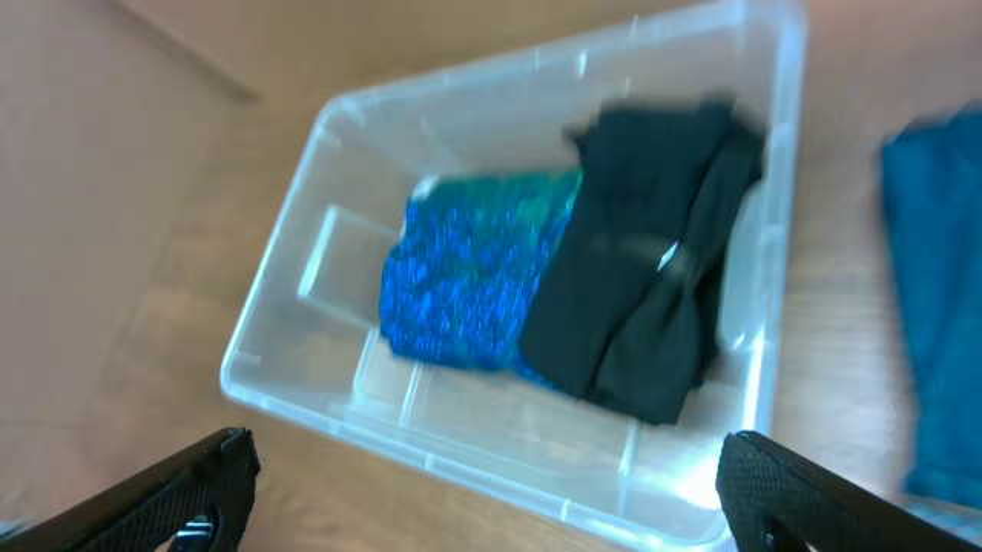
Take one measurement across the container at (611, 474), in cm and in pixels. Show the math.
Actual size ≈ 28.8 cm
Edges: (468, 486), (606, 30)
Size in pixels = √((606 - 468)² + (486 - 30)²) = 476 px
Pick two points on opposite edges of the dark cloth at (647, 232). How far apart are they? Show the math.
Actual size ≈ 18.4 cm
Edges: (602, 403), (681, 108)
Size in pixels = √((681 - 602)² + (403 - 108)²) = 305 px
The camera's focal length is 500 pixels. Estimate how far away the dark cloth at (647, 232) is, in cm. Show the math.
Depth = focal length · actual size / size in pixels = 500 · 18.4 / 305 = 30.2 cm
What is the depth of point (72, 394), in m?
0.83
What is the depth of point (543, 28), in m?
0.54
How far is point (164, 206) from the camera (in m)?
0.90
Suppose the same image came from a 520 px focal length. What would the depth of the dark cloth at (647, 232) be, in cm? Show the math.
Depth = focal length · actual size / size in pixels = 520 · 18.4 / 305 = 31.4 cm
